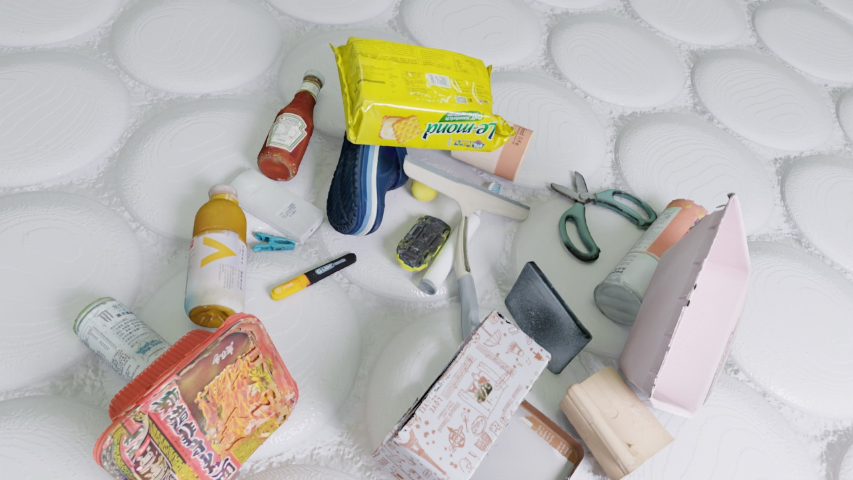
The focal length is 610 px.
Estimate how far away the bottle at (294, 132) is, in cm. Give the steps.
Endpoints: (318, 72), (270, 179)
Real span ≈ 17.4 cm
Apparent span = √((318 - 270)² + (179 - 72)²) = 117 px
Depth = focal length · real span / apparent span = 610 · 17.4 / 117 = 90.7 cm
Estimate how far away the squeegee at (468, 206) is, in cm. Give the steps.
Endpoints: (524, 204), (463, 338)
Real span ≈ 19.1 cm
Apparent span = √((524 - 463)² + (338 - 204)²) = 147 px
Depth = focal length · real span / apparent span = 610 · 19.1 / 147 = 79.3 cm
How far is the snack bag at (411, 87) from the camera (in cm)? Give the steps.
Endpoints: (344, 121), (514, 132)
Real span ≈ 23.4 cm
Apparent span = √((514 - 344)² + (132 - 121)²) = 170 px
Depth = focal length · real span / apparent span = 610 · 23.4 / 170 = 84.0 cm
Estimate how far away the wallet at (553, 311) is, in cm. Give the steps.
Endpoints: (517, 276), (577, 354)
Real span ≈ 12.1 cm
Apparent span = √((577 - 517)² + (354 - 276)²) = 98 px
Depth = focal length · real span / apparent span = 610 · 12.1 / 98 = 75.3 cm
